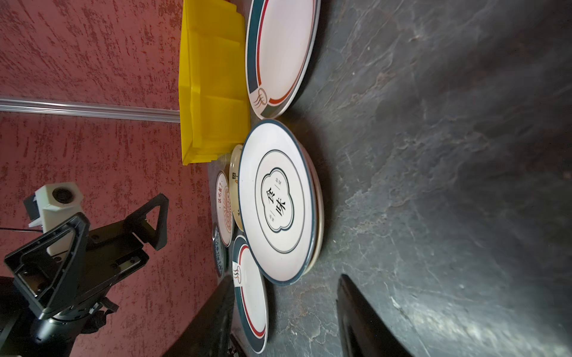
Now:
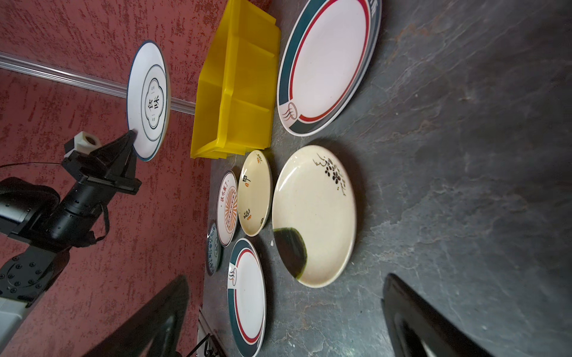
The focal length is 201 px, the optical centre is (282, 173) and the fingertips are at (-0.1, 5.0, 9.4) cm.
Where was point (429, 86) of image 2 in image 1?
[379, 34]
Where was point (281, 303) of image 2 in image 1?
[280, 294]
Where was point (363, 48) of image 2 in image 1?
[312, 10]
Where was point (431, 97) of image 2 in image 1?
[382, 46]
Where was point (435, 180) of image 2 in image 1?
[397, 135]
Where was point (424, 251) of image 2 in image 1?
[396, 214]
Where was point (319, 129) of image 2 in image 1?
[284, 108]
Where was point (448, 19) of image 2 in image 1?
out of view
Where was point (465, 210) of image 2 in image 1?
[429, 161]
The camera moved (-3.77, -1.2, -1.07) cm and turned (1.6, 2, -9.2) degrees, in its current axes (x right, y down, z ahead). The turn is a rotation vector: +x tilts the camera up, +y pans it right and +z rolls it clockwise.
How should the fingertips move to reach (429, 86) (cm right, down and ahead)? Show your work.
In image 1: (379, 34)
Lens distortion: small
Without the rotation = (379, 34) rotated by (-1.6, -2, 9.2) degrees = (389, 60)
Parallax in x = 389 - 429 = -40 px
Pixels from centre = 389 - 282 = 107 px
Depth = (focal length * move right - pixels from centre * move ahead) / parallax = (201 * (-3.77) - 107 * (-1.07)) / (-40) = (-757.77 - (-114.49)) / (-40) = -643.28 / (-40) = 16.1 cm
Right of the camera ~ 11.8 cm
Down from the camera ~ -6.6 cm
From the fingertips = (right, down, depth) - fingertips = (11.8, -6.6, 16.1) - (-0.1, 5.0, 9.4) = (11.9, -11.6, 6.7) cm
Would the fingertips close on that exact spot? no
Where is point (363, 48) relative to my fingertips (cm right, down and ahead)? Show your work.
In image 1: (312, 10)
Lens distortion: small
Without the rotation = (312, 10) rotated by (-1.6, -2, 9.2) degrees = (329, 26)
Parallax in x = 329 - 363 = -34 px
Pixels from centre = 329 - 282 = 47 px
Depth = (focal length * move right - pixels from centre * move ahead) / parallax = (201 * (-3.77) - 47 * (-1.07)) / (-34) = (-757.77 - (-50.29)) / (-34) = -707.48 / (-34) = 20.8 cm
Right of the camera ~ 8.4 cm
Down from the camera ~ -12.2 cm
From the fingertips = (right, down, depth) - fingertips = (8.4, -12.2, 20.8) - (-0.1, 5.0, 9.4) = (8.5, -17.2, 11.4) cm
Would the fingertips close on that exact spot? no
